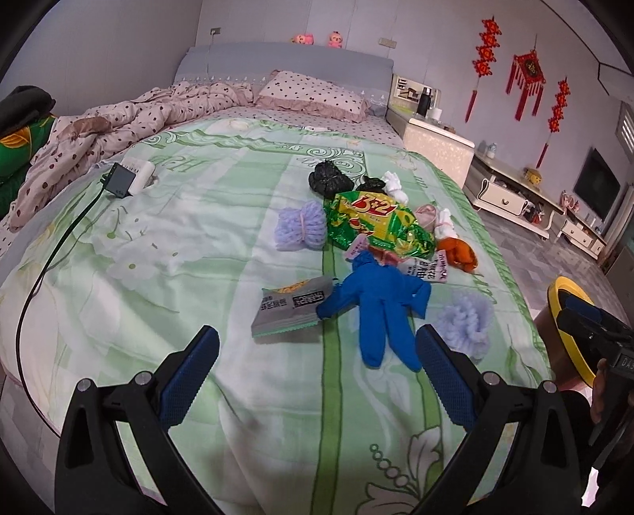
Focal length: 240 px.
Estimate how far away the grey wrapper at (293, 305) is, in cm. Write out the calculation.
Actual span ≈ 3.5 cm
Edge pixels: (289, 286), (299, 328)
Span in pixels = sqrt((299 - 289)^2 + (328 - 286)^2) = 43 px
Depth = focal length * actual span / span in pixels = 240 * 3.5 / 43 = 19.5 cm
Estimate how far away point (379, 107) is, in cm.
168.0
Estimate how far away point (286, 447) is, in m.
0.136
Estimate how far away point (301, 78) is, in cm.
147.8
